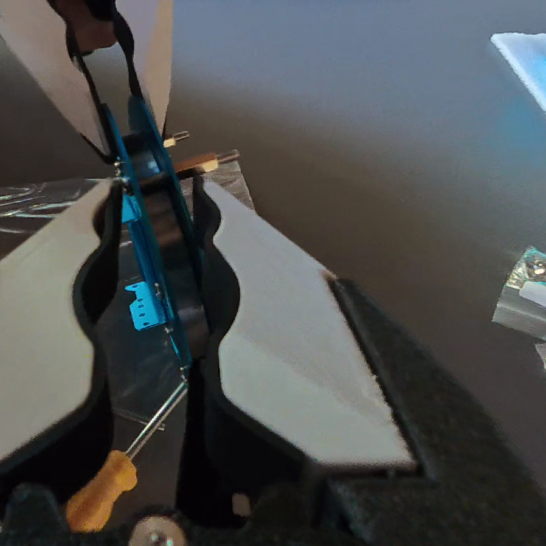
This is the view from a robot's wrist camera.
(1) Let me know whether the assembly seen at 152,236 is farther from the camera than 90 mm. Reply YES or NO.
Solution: YES
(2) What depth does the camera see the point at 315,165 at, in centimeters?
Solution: 31.9 cm
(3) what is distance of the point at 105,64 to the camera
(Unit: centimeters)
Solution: 33.5 cm
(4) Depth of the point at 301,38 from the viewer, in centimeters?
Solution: 39.4 cm
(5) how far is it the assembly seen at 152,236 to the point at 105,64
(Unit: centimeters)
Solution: 25.5 cm
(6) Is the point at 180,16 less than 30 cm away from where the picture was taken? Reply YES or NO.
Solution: NO
